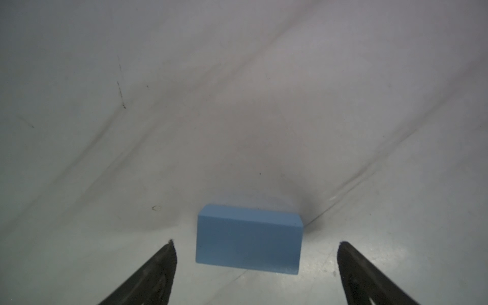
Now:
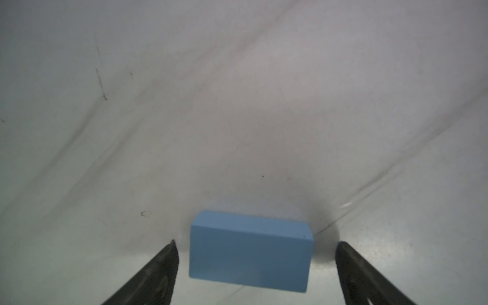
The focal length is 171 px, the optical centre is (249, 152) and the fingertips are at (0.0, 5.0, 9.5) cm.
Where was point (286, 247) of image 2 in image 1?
[280, 233]
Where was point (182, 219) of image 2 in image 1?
[189, 212]
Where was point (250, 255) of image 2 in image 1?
[249, 241]
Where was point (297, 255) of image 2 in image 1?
[289, 241]
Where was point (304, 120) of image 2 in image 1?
[294, 125]
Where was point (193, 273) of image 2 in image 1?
[199, 258]
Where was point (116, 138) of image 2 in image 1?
[132, 141]
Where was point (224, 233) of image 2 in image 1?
[227, 222]
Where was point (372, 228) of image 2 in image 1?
[355, 218]
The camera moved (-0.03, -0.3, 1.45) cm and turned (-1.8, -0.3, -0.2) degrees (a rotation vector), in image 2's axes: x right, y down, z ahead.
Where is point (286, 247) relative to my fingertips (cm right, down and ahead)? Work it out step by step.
In image 1: (280, 233)
Lens distortion: small
With the camera's turn undone = (280, 233) rotated by (1.8, 0.3, 0.2) degrees = (280, 227)
Disparity in y = 227 - 247 = -20 px
Pixels from centre = 227 - 152 = 75 px
Depth = (focal length · move down - pixels from centre · move ahead) / disparity = (171 · (-0.3) - 75 · 1.45) / (-20) = (-51.3 - 108.75) / (-20) = -160.05 / (-20) = 8.0 cm
Right of the camera ≈ 1.7 cm
Down from the camera ≈ 4.2 cm
From the fingertips = (right, down, depth) - fingertips = (1.7, 4.2, 8.0) - (0.0, 5.0, 9.5) = (1.7, -0.8, -1.5) cm
If I closed now, would that point be between the fingertips? maybe
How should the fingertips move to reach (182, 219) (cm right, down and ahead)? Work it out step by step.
In image 1: (189, 212)
Lens distortion: small
With the camera's turn undone = (189, 212) rotated by (1.8, 0.3, 0.2) degrees = (190, 206)
Disparity in y = 206 - 219 = -13 px
Pixels from centre = 206 - 152 = 54 px
Depth = (focal length · move down - pixels from centre · move ahead) / disparity = (171 · (-0.3) - 54 · 1.45) / (-13) = (-51.3 - 78.3) / (-13) = -129.6 / (-13) = 10.0 cm
Right of the camera ≈ -3.9 cm
Down from the camera ≈ 3.7 cm
From the fingertips = (right, down, depth) - fingertips = (-3.9, 3.7, 10.0) - (0.0, 5.0, 9.5) = (-3.9, -1.3, 0.5) cm
If I closed now, would that point be between the fingertips? maybe
